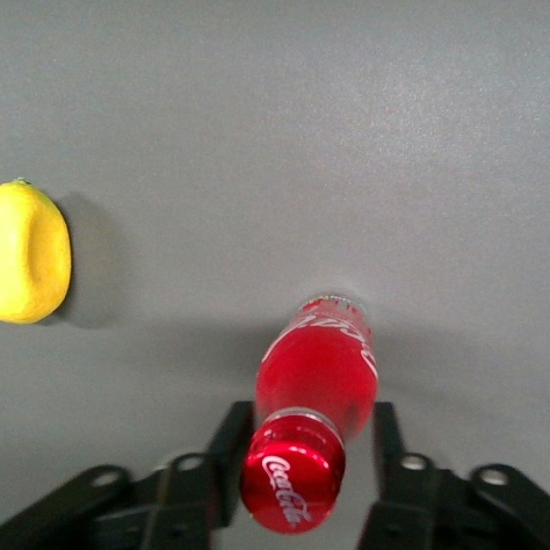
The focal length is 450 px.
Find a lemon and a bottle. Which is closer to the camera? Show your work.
Lemon: at (13, 233), depth ≈ 24.8 cm
Bottle: at (318, 378), depth ≈ 15.0 cm
Depths: 15.0 < 24.8
Closer: bottle
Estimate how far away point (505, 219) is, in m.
0.279
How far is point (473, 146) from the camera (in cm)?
27.5
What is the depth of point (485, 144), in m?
0.275
